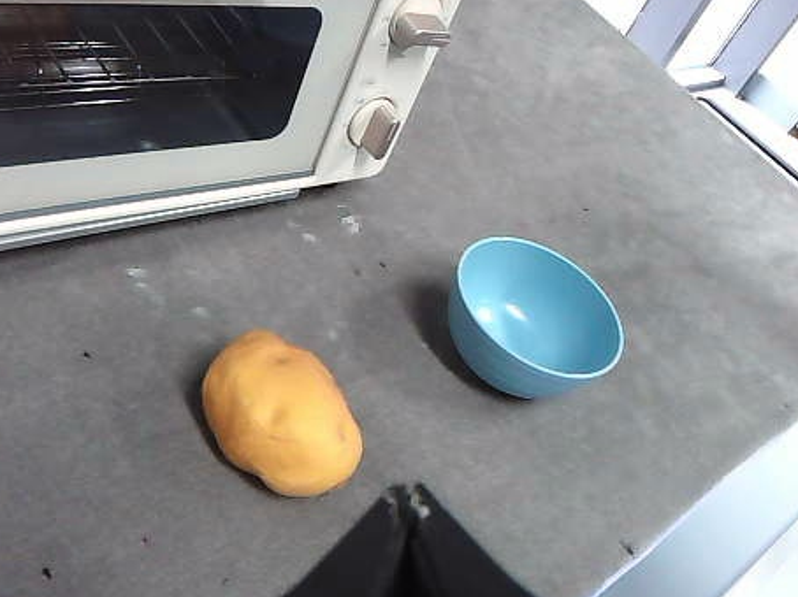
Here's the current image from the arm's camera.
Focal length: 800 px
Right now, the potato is 0.272m from the gripper tips.
